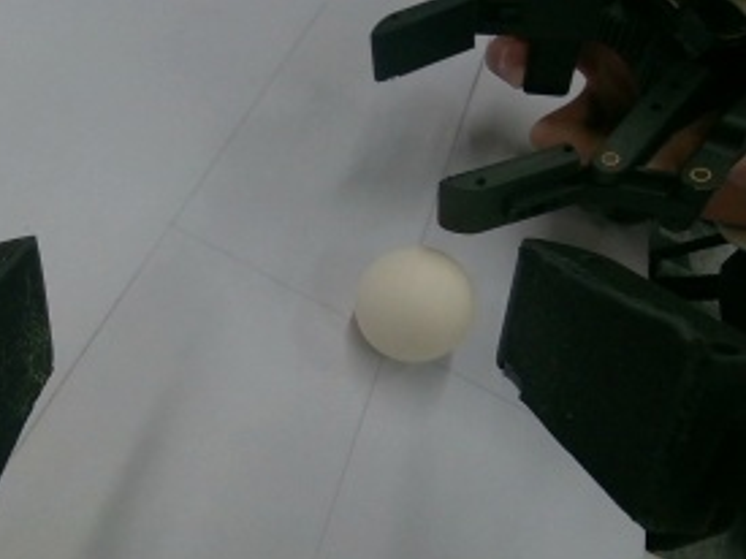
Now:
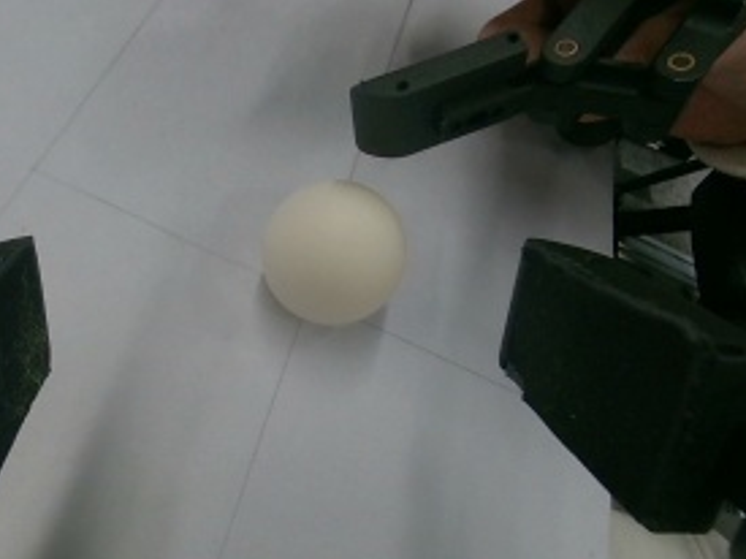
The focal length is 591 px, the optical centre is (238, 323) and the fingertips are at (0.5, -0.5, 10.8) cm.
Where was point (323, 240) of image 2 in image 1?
[410, 294]
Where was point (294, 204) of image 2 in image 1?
[385, 264]
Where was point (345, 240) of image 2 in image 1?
[426, 293]
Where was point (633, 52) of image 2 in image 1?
[664, 161]
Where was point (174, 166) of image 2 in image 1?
[280, 227]
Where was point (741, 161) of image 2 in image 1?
out of view
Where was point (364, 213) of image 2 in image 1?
[443, 273]
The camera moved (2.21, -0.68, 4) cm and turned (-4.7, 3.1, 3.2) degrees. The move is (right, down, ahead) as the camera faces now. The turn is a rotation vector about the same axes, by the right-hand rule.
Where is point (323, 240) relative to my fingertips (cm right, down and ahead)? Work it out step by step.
Same point in image 1: (410, 294)
Lens distortion: small
Without the rotation = (410, 294) rotated by (4.7, -3.1, -3.2) degrees = (374, 237)
Disparity in x = 374 − 323 = 51 px
Pixels from centre = 374 − 238 = 136 px
Depth = (focal length × move right − pixels from centre × move ahead) / disparity = (591 × 2.21 − 136 × 4) / 51 = (1306.11 − 544) / 51 = 762.11 / 51 = 14.9 cm
Right of the camera = (x − centre x) × depth / focal length = (323 − 238) × 14.9 / 591 = 2.1 cm
Down from the camera = (y − centre y) × depth / focal length = (240 − 323) × 14.9 / 591 = -2.1 cm
Offset = (right, down, depth) − fingertips = (2.1, -2.1, 14.9) − (0.5, -0.5, 10.8) = (1.6, -1.6, 4.1) cm
Between the fingers? no
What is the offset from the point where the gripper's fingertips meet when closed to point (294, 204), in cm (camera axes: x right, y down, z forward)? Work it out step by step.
Same point in image 1: (385, 264)
Lens distortion: small
Without the rotation = (385, 264) rotated by (4.7, -3.1, -3.2) degrees = (348, 208)
Disparity in x = 348 − 294 = 54 px
Pixels from centre = 348 − 238 = 110 px
Depth = (focal length × move right − pixels from centre × move ahead) / disparity = (591 × 2.21 − 110 × 4) / 54 = (1306.11 − 440) / 54 = 866.11 / 54 = 16.0 cm
Right of the camera = (x − centre x) × depth / focal length = (294 − 238) × 16.0 / 591 = 1.5 cm
Down from the camera = (y − centre y) × depth / focal length = (204 − 323) × 16.0 / 591 = -3.2 cm
Offset = (right, down, depth) − fingertips = (1.5, -3.2, 16.0) − (0.5, -0.5, 10.8) = (1.0, -2.7, 5.2) cm
Between the fingers? no
